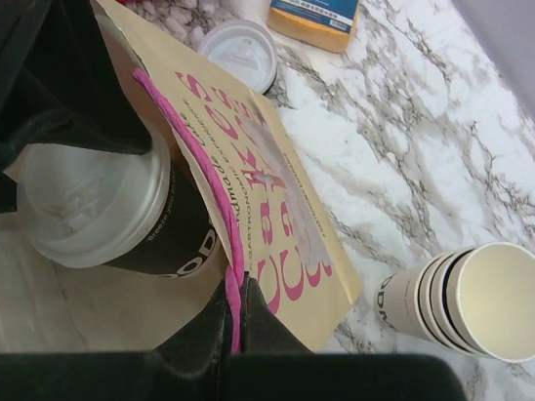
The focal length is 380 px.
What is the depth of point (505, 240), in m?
0.48
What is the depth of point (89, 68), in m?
0.14
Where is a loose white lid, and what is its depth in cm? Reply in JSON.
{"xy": [236, 54], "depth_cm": 44.0}
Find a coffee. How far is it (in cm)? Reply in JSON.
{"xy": [89, 209], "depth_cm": 18.3}
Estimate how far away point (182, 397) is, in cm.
4.6
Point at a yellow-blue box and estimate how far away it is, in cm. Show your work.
Location: (317, 18)
Endpoints: (270, 26), (354, 26)
Span in pixels = 354 - 270 = 84 px
True span ≈ 10.2 cm
Depth = focal length * true span / span in pixels = 380 * 10.2 / 84 = 46.1 cm
